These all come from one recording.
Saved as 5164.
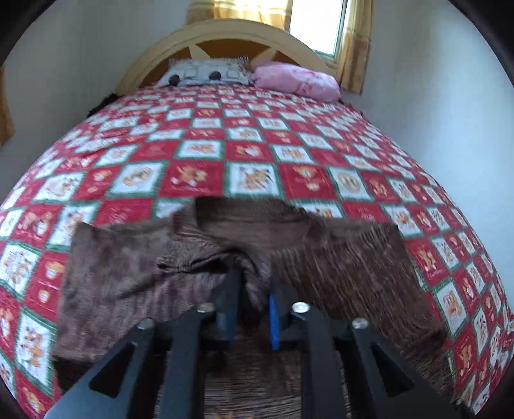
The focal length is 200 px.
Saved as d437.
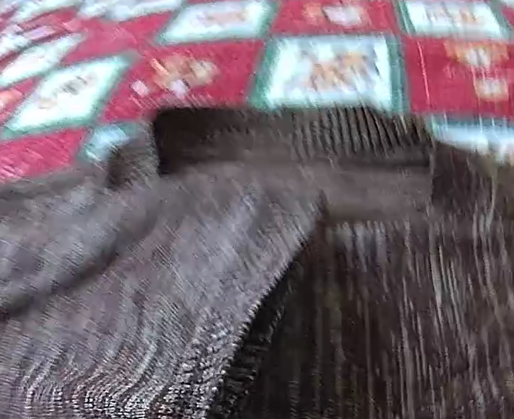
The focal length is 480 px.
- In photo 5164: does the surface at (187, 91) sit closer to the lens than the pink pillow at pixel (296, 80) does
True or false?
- True.
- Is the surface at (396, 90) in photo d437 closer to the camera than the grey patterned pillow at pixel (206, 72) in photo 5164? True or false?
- True.
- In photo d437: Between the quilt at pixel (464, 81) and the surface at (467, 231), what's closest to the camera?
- The surface at (467, 231).
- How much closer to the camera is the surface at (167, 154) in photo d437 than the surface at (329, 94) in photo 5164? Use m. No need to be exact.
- 0.75 m.
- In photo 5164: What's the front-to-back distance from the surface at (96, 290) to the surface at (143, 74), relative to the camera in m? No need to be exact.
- 0.93 m.
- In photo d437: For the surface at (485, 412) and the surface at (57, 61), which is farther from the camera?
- The surface at (57, 61).
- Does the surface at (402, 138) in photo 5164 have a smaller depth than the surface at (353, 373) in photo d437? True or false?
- False.
